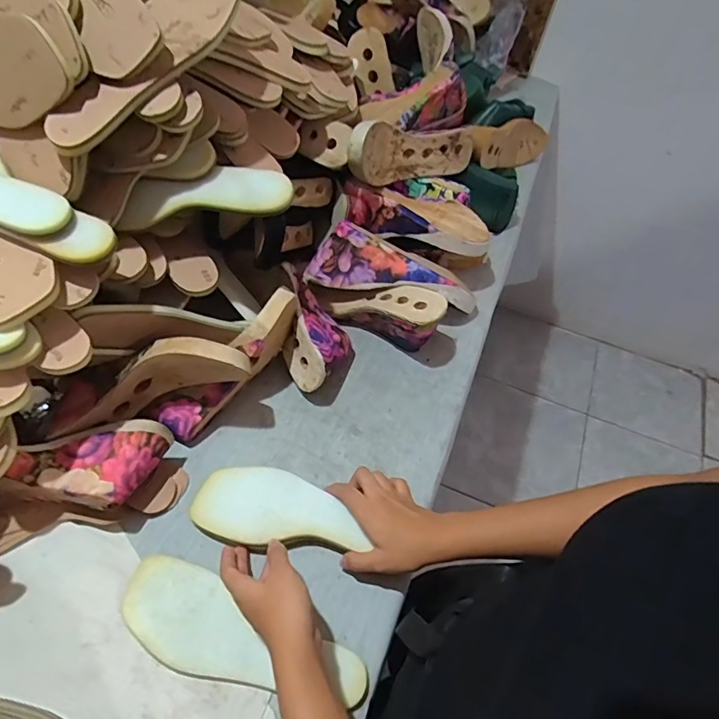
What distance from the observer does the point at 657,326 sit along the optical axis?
5.586ft

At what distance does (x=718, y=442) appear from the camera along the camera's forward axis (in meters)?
1.539

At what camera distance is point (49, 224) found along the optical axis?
428 millimetres

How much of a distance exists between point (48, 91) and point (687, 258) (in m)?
1.739

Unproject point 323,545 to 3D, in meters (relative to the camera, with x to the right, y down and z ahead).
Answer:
(-0.039, 0.201, 0.529)

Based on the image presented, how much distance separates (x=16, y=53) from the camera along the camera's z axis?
1.394ft

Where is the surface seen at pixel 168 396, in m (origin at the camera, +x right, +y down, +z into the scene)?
(-0.226, 0.044, 0.577)

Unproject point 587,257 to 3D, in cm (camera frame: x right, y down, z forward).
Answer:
(75.6, -33.9, 161.5)

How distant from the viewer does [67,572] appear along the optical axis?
1.638ft

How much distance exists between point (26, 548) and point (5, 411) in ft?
0.581

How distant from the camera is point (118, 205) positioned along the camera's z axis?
51.6 cm

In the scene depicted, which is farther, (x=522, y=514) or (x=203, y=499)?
(x=203, y=499)

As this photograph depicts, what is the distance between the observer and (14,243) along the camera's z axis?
437mm

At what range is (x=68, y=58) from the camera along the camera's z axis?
0.426 m

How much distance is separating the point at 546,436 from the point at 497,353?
0.312 metres

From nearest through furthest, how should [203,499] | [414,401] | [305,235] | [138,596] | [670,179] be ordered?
[138,596], [203,499], [414,401], [305,235], [670,179]

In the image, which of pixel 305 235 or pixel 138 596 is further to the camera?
pixel 305 235

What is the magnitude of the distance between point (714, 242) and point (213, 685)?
5.675 feet

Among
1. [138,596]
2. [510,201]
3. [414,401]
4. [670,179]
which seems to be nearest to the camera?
[138,596]

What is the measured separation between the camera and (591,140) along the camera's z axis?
1.280 meters

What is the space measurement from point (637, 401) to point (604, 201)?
2.154 ft

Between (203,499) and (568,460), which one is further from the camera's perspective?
(568,460)

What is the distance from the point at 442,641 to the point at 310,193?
568 millimetres
